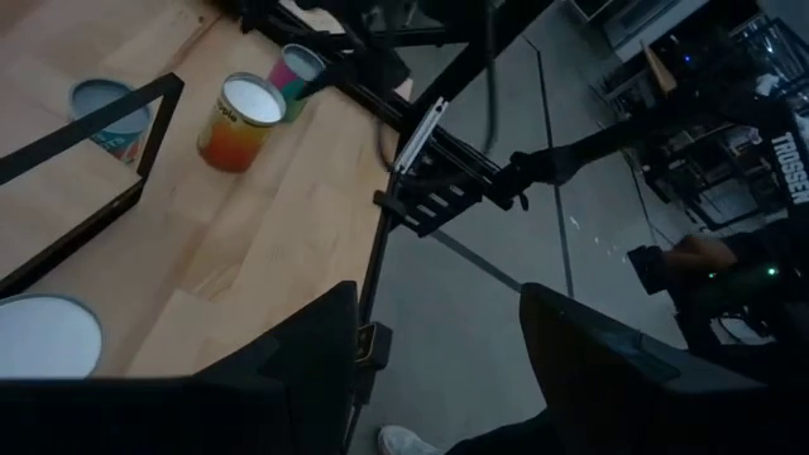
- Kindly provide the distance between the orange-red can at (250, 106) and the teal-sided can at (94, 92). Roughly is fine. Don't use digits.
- Fourteen centimetres.
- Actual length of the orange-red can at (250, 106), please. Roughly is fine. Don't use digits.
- Twelve centimetres.
